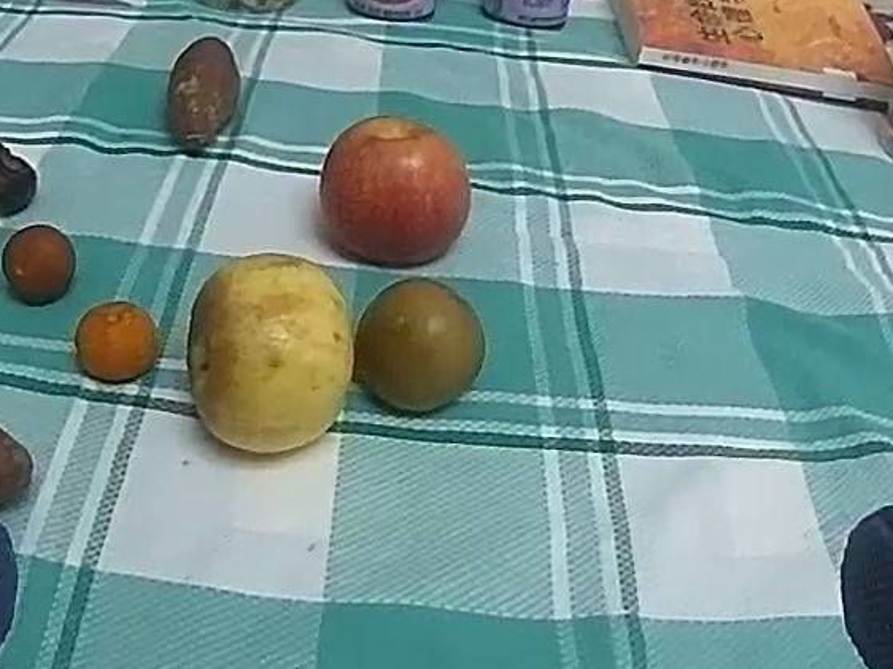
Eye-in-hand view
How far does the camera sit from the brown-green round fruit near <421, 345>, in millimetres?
351
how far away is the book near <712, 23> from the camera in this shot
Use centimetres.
68
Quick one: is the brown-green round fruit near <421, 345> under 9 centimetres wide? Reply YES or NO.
YES
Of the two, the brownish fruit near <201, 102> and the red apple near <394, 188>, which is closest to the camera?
red apple
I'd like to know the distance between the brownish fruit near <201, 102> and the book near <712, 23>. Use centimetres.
38
